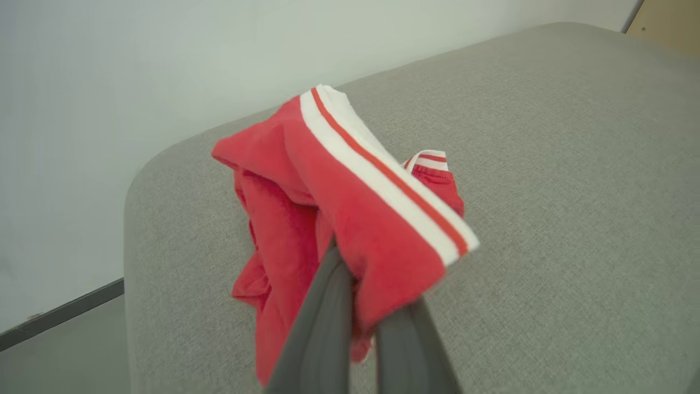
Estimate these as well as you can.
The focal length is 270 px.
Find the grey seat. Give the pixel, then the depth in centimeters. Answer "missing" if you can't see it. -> 546,163, 21 cm
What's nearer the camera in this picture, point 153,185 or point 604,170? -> point 604,170
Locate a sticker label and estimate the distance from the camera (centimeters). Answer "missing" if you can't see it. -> missing
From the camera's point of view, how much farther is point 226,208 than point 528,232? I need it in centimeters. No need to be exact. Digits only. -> 3
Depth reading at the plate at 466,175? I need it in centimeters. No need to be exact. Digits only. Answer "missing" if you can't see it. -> missing
